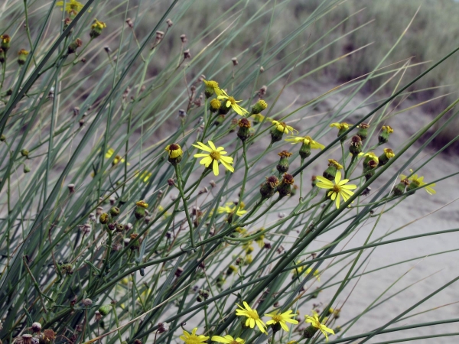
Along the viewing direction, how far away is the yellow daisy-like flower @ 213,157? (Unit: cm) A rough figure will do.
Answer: About 39 centimeters
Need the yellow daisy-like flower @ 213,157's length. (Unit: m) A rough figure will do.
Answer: About 0.02 meters
